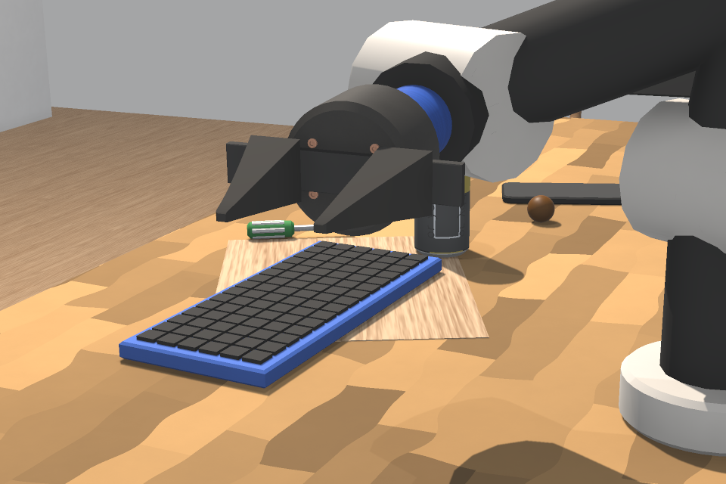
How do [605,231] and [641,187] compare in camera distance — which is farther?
[605,231]

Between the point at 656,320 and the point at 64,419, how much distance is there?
0.474 m

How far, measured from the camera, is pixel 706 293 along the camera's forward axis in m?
0.739

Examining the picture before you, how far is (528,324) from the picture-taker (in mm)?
969

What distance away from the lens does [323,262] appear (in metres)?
1.076

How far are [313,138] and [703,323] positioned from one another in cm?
29.2

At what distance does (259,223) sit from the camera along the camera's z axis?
1.203 metres

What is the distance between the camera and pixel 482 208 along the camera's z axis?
131.9cm

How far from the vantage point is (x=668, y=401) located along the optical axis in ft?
2.442

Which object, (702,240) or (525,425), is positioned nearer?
(702,240)

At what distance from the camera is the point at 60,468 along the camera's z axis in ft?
2.414

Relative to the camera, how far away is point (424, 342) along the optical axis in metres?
0.932

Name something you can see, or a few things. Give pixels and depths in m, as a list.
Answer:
- screwdriver (274, 229): 1.202 m
- keyboard (281, 313): 0.948 m

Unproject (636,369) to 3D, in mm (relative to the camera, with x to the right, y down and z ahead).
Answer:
(179, 84, 786)

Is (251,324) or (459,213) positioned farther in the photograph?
(459,213)

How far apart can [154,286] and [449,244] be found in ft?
0.914

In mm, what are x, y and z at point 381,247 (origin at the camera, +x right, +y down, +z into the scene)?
(18, 6, 1177)

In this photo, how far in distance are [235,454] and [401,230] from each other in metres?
0.522
